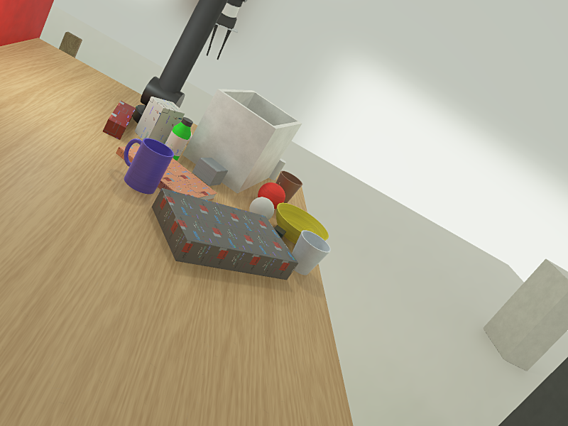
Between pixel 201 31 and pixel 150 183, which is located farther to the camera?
pixel 201 31

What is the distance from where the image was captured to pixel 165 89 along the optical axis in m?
1.45

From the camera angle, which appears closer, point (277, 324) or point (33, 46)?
point (277, 324)

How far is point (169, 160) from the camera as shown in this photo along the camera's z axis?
1.11 metres

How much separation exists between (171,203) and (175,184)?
0.586 feet

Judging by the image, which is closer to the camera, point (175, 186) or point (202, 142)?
point (175, 186)

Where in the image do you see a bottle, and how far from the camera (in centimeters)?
(179, 137), 135.0 centimeters

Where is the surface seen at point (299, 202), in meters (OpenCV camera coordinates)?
(0.054, -0.035, 1.671)

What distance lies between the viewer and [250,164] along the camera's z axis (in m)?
1.40

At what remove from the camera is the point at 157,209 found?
106.5cm

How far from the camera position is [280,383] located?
824 mm

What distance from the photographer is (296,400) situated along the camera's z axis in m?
0.81

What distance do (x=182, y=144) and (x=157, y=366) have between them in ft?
2.55

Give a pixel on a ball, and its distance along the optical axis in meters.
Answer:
(262, 207), 1.302 meters

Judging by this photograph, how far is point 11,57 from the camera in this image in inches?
53.83

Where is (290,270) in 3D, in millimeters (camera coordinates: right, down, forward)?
(14, 130, 1130)

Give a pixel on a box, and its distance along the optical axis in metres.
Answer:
(221, 236), 1.031 metres

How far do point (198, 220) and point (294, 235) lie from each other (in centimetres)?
34.0

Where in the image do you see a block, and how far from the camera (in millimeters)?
[209, 171], 1355 millimeters

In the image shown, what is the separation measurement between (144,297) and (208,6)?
2.970ft

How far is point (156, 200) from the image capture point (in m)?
1.08
